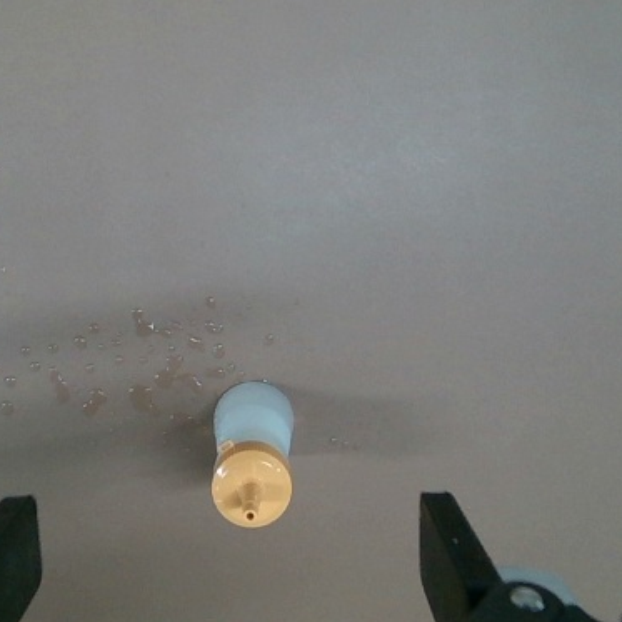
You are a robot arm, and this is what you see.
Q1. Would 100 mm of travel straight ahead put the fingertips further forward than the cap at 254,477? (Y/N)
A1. N

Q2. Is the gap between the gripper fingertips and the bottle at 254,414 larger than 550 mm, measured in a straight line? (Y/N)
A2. N

